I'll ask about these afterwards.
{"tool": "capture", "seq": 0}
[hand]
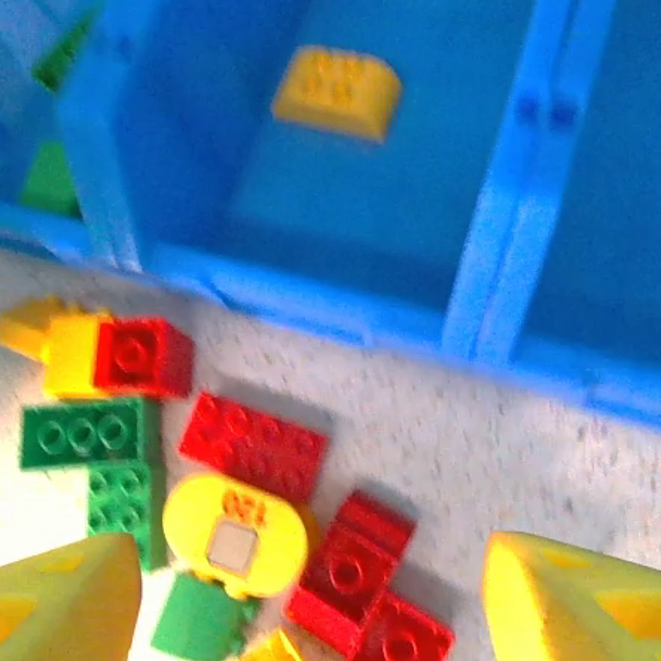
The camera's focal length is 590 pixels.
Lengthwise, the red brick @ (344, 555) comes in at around 6 centimetres.
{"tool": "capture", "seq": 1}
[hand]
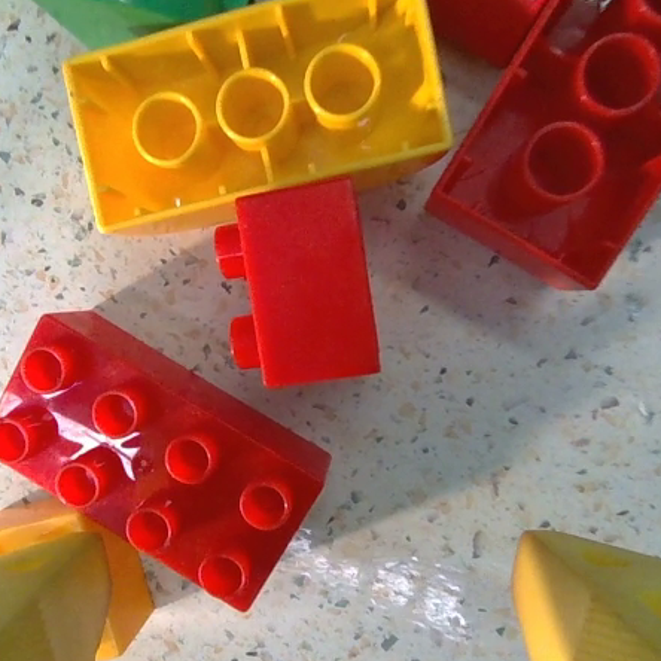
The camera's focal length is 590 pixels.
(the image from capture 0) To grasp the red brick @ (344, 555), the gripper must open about 3 centimetres.
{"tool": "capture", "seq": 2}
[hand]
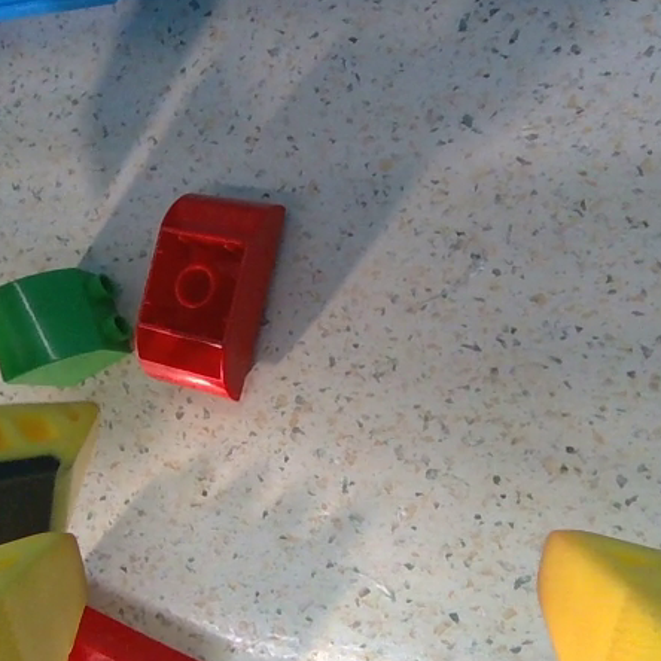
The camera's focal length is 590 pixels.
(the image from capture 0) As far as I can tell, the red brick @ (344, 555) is 24 centimetres from the camera.
